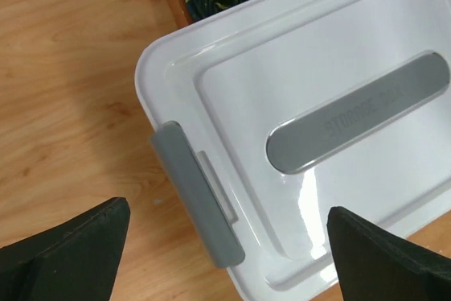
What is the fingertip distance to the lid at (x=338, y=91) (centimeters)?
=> 15.4 centimeters.
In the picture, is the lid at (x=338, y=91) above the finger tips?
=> Yes.
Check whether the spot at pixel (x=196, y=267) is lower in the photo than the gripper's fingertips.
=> Yes.
